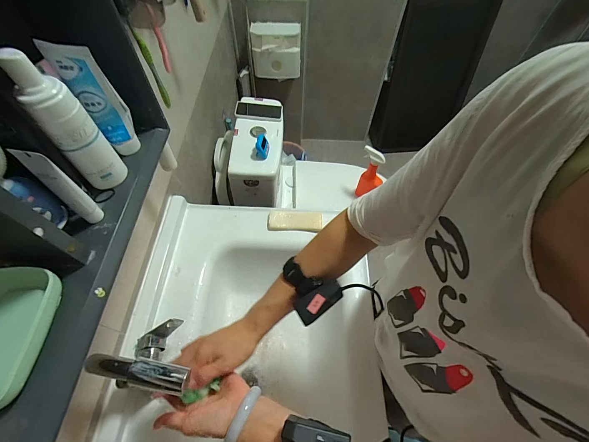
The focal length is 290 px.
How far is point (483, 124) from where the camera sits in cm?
23.8

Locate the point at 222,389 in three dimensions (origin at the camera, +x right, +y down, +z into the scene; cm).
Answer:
(-9.9, 23.0, 39.0)

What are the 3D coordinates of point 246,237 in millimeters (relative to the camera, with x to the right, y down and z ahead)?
(-124, 43, 733)

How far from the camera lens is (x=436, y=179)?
0.931 feet

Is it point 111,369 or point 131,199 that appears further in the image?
point 131,199

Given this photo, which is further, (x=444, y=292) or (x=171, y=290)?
(x=171, y=290)

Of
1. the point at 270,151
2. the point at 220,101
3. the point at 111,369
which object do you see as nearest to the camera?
the point at 111,369

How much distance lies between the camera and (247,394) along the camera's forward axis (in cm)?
37.0

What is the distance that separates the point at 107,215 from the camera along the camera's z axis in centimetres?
36.0

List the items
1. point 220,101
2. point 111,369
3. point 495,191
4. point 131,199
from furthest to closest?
1. point 220,101
2. point 131,199
3. point 111,369
4. point 495,191

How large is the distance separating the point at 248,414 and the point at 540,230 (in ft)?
1.162

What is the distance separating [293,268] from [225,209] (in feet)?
1.303

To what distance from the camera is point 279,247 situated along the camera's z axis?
72.8 cm

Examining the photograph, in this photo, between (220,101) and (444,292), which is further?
(220,101)

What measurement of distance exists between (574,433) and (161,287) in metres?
0.654

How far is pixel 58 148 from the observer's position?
0.307 m

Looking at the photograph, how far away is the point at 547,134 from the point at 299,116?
70.59 inches

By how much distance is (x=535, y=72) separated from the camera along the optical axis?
213 millimetres

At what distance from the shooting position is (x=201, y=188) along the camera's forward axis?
1001 mm

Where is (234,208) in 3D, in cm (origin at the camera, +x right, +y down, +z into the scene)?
(-16.0, -3.4, 75.8)

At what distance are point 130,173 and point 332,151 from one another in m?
1.780

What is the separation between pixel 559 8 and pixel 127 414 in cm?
229.8

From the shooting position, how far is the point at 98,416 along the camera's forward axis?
48.2cm
